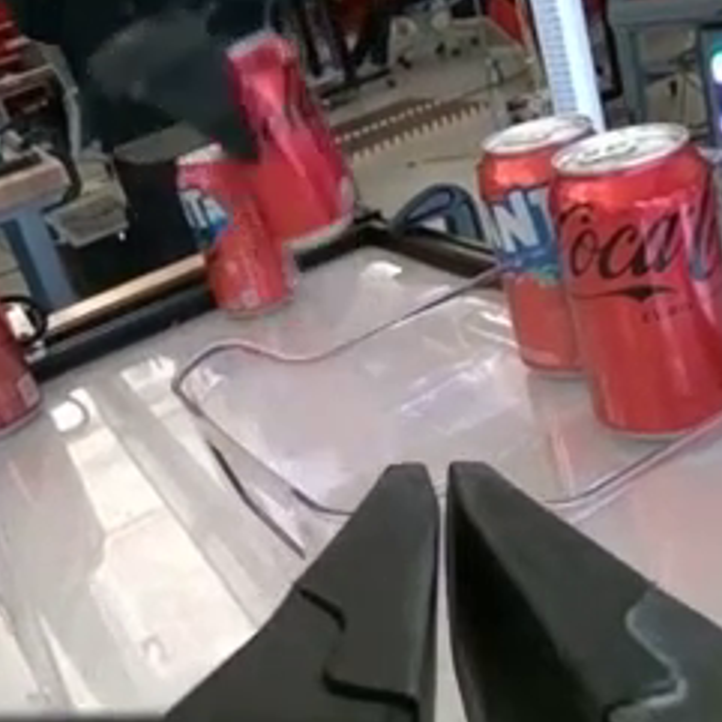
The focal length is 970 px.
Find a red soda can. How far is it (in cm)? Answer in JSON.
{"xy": [304, 181], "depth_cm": 63.3}
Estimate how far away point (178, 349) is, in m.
0.73
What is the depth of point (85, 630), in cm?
41.8
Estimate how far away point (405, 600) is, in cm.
7.3
